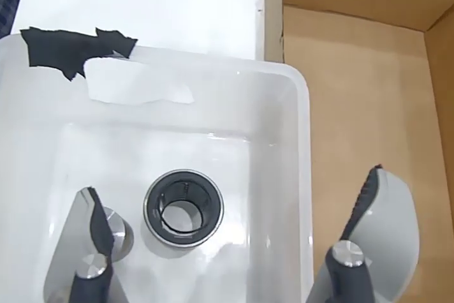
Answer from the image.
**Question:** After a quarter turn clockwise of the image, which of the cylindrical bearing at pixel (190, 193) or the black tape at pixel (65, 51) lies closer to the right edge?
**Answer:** the black tape

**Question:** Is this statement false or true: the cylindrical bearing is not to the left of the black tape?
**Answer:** true

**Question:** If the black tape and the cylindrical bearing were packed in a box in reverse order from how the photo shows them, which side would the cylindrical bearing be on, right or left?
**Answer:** left

